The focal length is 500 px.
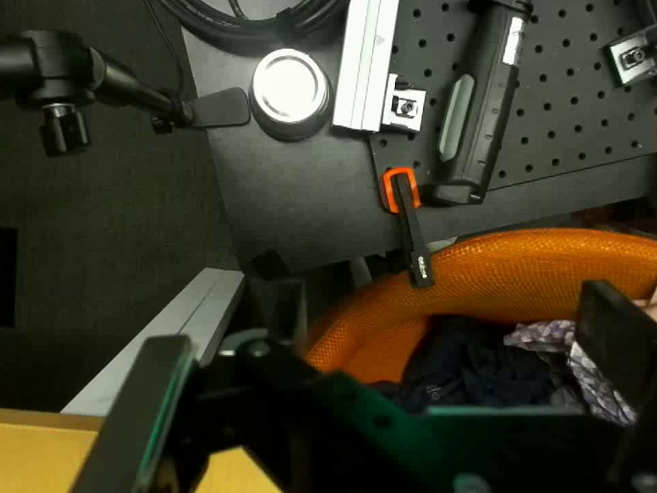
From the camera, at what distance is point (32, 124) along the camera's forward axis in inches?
53.24

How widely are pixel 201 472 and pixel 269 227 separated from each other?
0.38m

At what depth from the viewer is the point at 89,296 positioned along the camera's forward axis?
1412 mm

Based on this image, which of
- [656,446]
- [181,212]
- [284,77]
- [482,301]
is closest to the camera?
[656,446]

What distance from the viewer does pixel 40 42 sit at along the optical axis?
0.31m

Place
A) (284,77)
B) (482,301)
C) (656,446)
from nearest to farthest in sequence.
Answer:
(656,446), (284,77), (482,301)

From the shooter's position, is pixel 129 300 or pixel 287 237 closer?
pixel 287 237

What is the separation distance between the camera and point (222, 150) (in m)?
0.47

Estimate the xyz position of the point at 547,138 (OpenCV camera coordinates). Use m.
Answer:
(0.204, -0.101, 0.459)

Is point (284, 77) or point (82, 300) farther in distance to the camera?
point (82, 300)

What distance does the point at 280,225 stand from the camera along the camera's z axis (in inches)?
18.86

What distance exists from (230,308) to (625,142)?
32.94 inches

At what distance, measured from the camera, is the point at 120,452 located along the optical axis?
0.09 metres

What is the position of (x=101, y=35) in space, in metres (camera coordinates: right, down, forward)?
(-0.577, -0.538, 1.320)

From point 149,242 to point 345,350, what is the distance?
0.93 metres

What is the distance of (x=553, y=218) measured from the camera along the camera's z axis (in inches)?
19.38

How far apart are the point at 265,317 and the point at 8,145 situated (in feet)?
2.63

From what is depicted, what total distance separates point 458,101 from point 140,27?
1155mm

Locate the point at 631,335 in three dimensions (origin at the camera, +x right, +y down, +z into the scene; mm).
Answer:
(80, 23, 128)

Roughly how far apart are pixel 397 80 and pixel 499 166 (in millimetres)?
124

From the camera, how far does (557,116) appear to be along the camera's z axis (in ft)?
1.50

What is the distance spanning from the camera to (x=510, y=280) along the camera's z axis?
0.49 meters

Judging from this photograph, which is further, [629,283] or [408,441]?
[629,283]
